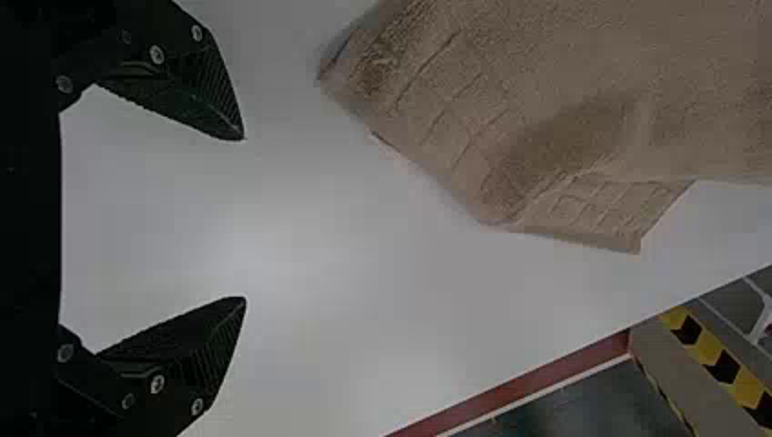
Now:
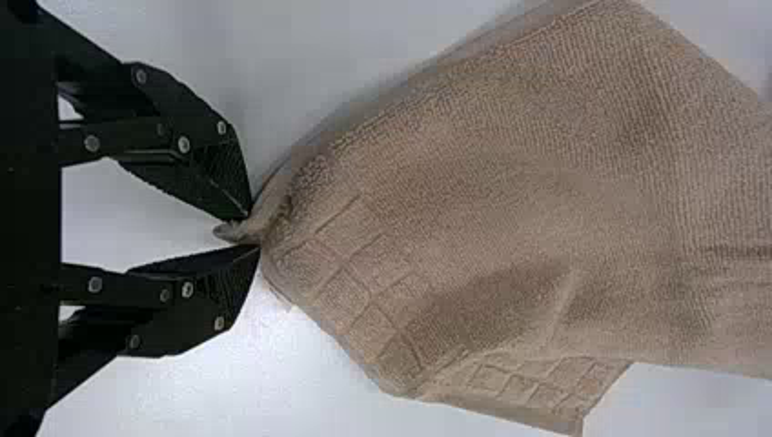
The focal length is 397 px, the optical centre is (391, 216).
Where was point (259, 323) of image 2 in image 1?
[363, 180]
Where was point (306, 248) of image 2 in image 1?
[403, 101]
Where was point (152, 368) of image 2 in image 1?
[277, 232]
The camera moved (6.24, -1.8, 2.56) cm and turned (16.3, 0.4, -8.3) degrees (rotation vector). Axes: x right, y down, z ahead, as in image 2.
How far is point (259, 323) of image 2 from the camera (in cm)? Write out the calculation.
Same point in image 1: (363, 180)
Lens distortion: small
With the camera's turn undone = (363, 180) rotated by (-16.3, -0.4, 8.3) degrees = (357, 290)
Disparity in x = 357 - 259 = 98 px
Pixels from centre = 357 - 391 = -34 px
Depth = (focal length * move right - pixels from centre * move ahead) / disparity = (397 * 6.24 - (-34) * 2.56) / 98 = (2477.28 - (-87.04)) / 98 = 2564.32 / 98 = 26.2 cm
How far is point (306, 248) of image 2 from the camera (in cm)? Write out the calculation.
Same point in image 1: (403, 101)
Lens distortion: small
With the camera's turn undone = (403, 101) rotated by (-16.3, -0.4, 8.3) degrees = (408, 219)
Disparity in x = 408 - 306 = 102 px
Pixels from centre = 408 - 391 = 17 px
Depth = (focal length * move right - pixels from centre * move ahead) / disparity = (397 * 6.24 - 17 * 2.56) / 102 = (2477.28 - 43.52) / 102 = 2433.76 / 102 = 23.9 cm
